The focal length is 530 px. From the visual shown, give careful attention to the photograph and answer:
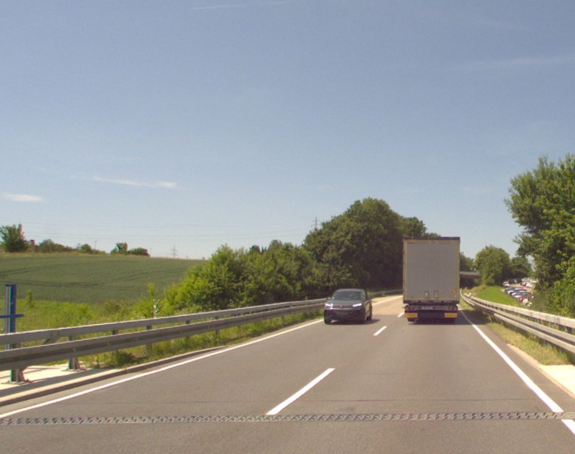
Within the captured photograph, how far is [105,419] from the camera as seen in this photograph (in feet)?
22.8

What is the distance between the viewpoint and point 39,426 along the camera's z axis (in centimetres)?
687

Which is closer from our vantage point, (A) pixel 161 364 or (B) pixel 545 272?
(A) pixel 161 364

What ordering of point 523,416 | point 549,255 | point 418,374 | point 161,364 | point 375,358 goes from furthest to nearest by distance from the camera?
point 549,255
point 161,364
point 375,358
point 418,374
point 523,416

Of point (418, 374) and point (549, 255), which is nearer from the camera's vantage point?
point (418, 374)

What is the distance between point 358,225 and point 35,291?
39549mm

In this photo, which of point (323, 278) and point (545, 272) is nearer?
point (545, 272)

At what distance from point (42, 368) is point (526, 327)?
10.9 meters

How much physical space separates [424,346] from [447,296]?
8.86 m

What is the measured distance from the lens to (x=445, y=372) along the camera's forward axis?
913 centimetres

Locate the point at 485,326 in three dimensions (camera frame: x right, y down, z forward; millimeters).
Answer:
(7849, 3874, 19774)

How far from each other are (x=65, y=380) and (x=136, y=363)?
212cm

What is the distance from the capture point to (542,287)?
26.0 meters

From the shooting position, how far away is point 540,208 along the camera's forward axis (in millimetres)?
26244

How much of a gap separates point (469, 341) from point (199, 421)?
34.0ft

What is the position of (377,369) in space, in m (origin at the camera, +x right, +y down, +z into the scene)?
(1.72, 2.68, 9.89)

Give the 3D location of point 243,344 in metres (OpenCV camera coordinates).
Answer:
(-1.17, 3.41, 16.19)

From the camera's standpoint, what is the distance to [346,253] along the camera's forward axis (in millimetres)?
77175

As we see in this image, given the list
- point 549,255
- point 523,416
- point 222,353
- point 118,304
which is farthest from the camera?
point 118,304

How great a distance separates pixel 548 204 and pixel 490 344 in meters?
15.7

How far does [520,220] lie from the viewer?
29.3 m

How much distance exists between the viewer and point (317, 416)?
629cm

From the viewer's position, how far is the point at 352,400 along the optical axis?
7.15 metres
